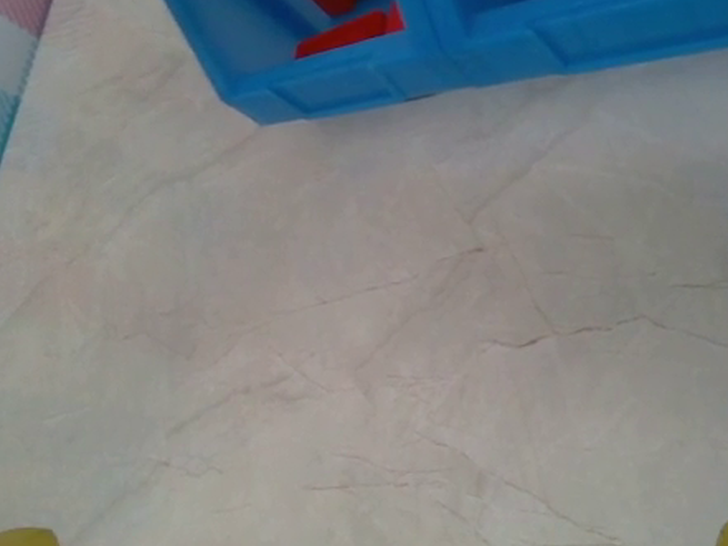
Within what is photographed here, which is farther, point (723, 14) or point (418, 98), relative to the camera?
point (418, 98)

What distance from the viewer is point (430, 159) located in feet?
1.124

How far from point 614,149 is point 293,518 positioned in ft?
0.762

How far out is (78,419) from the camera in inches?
18.70

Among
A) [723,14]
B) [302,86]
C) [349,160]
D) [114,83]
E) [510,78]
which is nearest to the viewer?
[723,14]

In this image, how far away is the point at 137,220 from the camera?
1.674ft

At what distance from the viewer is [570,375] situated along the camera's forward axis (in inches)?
10.17

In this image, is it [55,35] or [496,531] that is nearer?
[496,531]

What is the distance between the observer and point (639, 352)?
0.803 ft

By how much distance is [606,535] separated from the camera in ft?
0.755

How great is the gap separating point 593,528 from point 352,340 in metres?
0.149

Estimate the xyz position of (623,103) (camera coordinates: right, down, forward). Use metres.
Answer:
(0.112, -0.073, 0.283)

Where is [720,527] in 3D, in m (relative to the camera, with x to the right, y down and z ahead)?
(0.121, 0.086, 0.211)

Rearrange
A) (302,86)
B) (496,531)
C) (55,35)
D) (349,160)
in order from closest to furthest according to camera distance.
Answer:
(496,531) → (302,86) → (349,160) → (55,35)

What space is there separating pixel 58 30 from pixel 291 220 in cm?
52.5

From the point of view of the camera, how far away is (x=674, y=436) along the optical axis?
0.746 feet

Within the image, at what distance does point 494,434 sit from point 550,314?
0.056 metres

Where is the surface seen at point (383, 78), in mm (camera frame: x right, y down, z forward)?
(10, -94, 320)

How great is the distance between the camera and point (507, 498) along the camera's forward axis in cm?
25.8

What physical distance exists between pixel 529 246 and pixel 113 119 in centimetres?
44.4

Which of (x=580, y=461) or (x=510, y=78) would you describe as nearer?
(x=580, y=461)

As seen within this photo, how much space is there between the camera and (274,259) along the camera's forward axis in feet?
1.292

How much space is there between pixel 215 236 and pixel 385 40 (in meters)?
0.192
